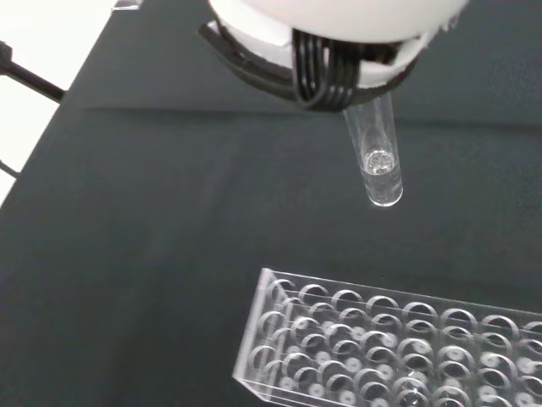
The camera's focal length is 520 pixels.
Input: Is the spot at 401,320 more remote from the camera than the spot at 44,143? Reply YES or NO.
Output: NO.
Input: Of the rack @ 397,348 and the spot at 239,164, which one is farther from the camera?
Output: The spot at 239,164.
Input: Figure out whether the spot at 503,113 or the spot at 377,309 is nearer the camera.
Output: The spot at 377,309.
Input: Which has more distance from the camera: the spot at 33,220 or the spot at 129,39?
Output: The spot at 129,39.
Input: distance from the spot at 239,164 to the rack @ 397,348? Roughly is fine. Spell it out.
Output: Two hundred forty-one millimetres.
